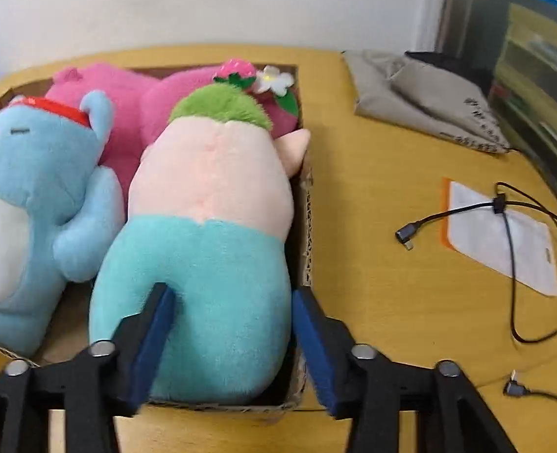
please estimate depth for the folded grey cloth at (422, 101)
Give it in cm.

It's 43.1cm away.

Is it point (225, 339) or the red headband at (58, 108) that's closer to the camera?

Point (225, 339), by the look of it.

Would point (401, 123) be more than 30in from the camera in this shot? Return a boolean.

False

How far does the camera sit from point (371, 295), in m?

Estimated at 0.235m.

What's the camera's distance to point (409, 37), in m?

Point (409, 37) sits about 0.669m away.

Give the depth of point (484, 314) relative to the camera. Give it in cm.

It's 22.7cm away.

